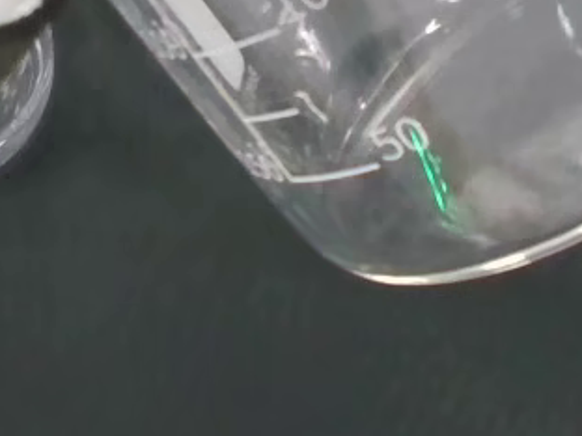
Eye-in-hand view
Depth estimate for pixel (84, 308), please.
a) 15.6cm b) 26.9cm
b

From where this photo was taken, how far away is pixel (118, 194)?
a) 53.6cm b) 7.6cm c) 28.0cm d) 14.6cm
c

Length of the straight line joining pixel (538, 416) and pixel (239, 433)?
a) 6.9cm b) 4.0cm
a

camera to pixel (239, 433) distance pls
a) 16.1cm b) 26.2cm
b

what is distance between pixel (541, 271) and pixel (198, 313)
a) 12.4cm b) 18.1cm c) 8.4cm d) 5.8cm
c

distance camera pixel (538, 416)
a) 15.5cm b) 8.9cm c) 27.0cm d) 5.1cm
c

